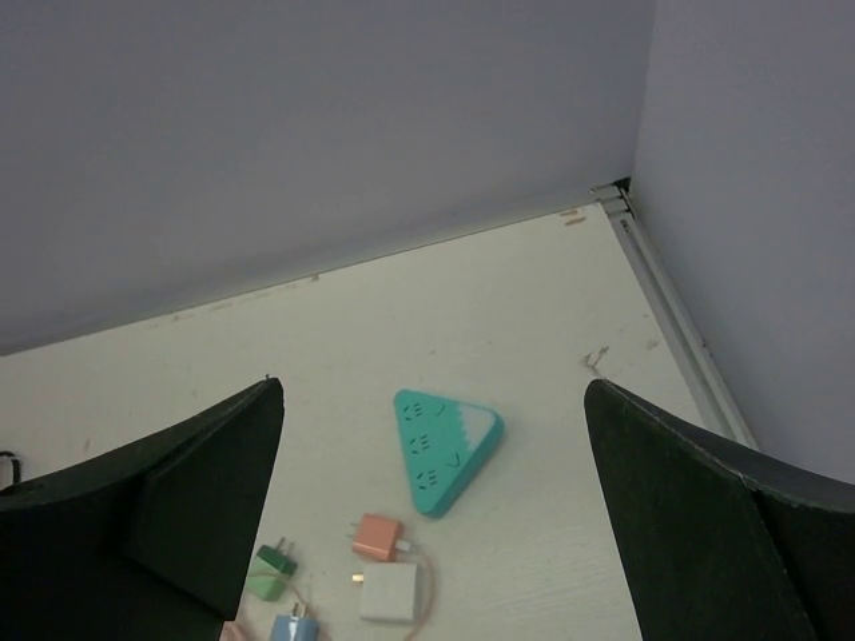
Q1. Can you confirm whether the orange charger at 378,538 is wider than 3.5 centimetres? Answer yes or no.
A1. Yes

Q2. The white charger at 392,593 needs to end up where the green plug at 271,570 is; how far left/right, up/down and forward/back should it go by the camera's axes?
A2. 13.2 centimetres to the left, then 0.4 centimetres up, then 3.8 centimetres forward

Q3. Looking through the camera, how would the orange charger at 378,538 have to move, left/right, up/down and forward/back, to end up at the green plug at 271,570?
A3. 11.5 centimetres to the left, then 3.7 centimetres down, then 0.4 centimetres forward

